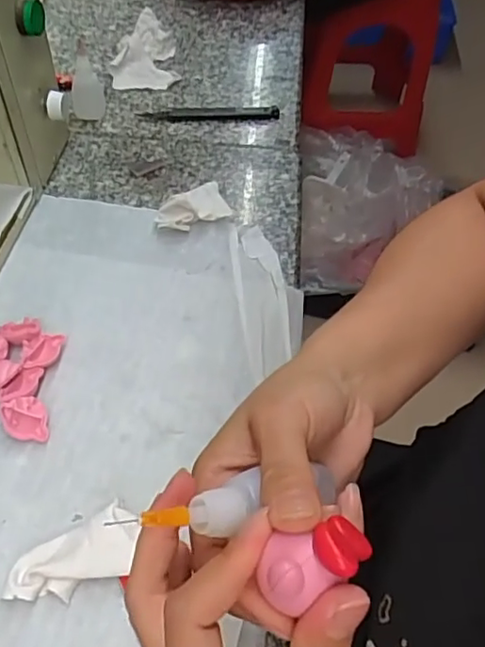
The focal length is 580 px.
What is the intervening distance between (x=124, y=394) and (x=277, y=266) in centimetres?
17.7

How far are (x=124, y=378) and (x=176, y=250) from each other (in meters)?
0.14

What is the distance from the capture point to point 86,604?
33.6 centimetres

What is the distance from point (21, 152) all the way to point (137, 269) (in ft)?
0.49

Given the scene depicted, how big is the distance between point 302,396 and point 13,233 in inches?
14.62

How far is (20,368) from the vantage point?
0.40 metres

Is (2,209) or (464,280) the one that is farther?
(2,209)

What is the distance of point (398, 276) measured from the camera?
0.33 meters

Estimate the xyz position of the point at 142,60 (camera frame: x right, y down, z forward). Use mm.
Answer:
(-125, -328, 706)

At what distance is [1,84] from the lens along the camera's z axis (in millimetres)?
451

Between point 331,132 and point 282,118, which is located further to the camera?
point 331,132

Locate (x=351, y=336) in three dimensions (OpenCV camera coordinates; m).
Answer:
(0.052, 0.006, 0.281)

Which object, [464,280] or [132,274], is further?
[132,274]

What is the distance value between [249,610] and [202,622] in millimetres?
19

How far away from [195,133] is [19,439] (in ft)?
1.29

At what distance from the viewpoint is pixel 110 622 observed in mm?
331

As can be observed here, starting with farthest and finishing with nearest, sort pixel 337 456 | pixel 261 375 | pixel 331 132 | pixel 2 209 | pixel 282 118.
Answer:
pixel 331 132 → pixel 282 118 → pixel 2 209 → pixel 261 375 → pixel 337 456

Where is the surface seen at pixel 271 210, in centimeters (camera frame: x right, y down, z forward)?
(2.7, -10.9, 55.6)

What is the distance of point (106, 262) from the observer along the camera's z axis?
50.2cm

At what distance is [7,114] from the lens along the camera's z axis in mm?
468

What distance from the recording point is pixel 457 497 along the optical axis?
28.5 cm

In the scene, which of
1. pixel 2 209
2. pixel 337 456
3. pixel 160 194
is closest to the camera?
pixel 337 456

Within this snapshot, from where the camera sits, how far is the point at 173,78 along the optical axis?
2.259 feet
